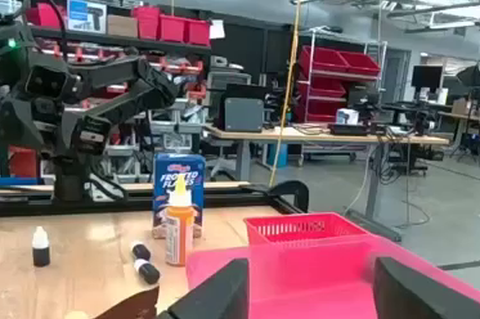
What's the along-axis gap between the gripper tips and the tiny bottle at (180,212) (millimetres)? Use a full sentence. In the pointing direction, the distance still to close between the jaws and the tiny bottle at (180,212) is 392 mm.
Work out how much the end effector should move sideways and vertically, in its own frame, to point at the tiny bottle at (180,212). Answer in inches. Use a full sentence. The sideways and vertical offset from the gripper's axis to the tiny bottle at (180,212) is 4.9 in left and 5.6 in down.
